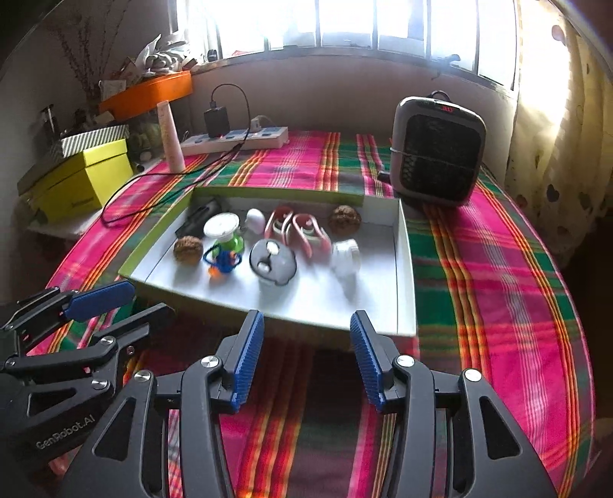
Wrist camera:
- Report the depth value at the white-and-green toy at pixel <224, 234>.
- I'd estimate 0.197 metres.
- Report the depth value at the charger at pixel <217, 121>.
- I'd estimate 0.421 metres.
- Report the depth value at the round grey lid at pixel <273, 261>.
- I'd estimate 0.192 metres.
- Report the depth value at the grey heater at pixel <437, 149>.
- I'd estimate 0.220 metres.
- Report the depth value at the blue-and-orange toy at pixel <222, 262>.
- I'd estimate 0.195 metres.
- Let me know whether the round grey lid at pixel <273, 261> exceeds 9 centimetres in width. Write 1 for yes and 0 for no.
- 0
